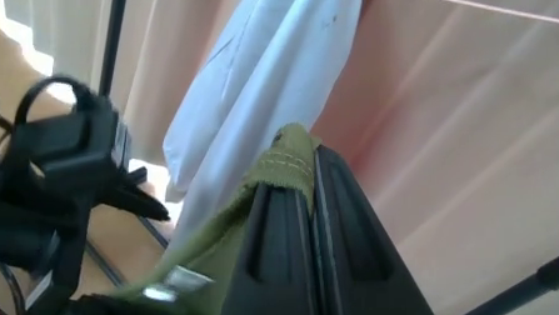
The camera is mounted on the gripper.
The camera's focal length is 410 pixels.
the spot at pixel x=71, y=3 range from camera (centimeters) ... 102
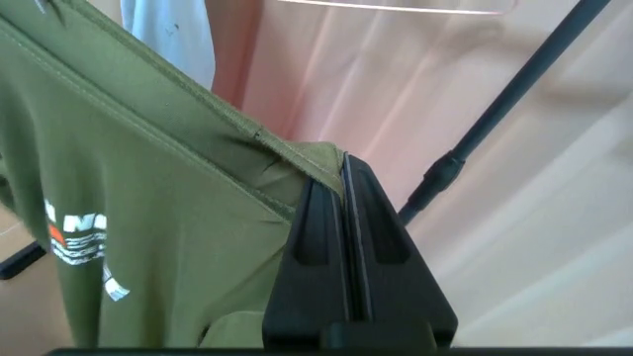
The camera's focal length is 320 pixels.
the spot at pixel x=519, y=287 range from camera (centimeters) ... 73
